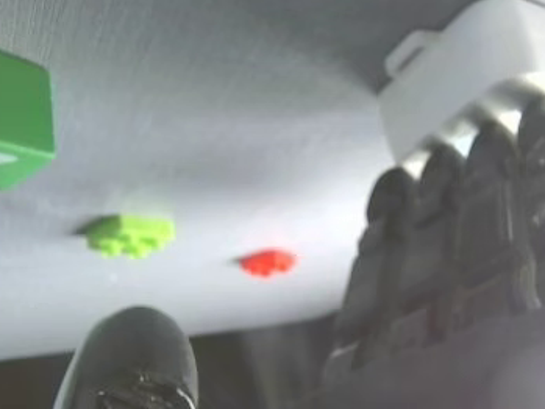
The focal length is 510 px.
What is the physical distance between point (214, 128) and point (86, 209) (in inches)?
3.96

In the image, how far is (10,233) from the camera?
0.31 meters

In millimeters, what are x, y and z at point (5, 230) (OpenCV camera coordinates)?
(-138, 15, 302)

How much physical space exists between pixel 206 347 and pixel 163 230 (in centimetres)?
49.9

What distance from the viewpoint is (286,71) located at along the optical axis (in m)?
0.20

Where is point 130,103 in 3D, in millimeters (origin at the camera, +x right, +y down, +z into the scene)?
(-51, -37, 207)

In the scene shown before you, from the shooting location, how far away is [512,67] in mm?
151

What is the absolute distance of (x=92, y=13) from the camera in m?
0.16

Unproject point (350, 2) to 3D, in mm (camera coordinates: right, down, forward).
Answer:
(26, -66, 170)

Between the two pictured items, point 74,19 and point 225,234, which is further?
point 225,234

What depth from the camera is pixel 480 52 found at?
0.537ft

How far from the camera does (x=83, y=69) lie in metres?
0.19

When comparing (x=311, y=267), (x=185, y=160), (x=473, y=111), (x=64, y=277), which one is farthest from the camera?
(x=311, y=267)

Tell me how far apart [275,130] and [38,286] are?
25.6 cm

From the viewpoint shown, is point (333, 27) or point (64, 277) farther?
point (64, 277)

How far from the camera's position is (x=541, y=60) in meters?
0.15

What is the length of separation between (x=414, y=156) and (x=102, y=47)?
10.6 centimetres

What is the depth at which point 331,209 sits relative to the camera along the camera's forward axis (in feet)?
1.16

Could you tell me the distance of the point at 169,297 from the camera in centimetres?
50.5

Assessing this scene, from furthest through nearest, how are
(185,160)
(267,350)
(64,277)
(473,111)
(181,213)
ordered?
1. (267,350)
2. (64,277)
3. (181,213)
4. (185,160)
5. (473,111)

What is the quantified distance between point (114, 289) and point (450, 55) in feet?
1.15

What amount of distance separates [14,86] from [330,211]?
0.22 meters
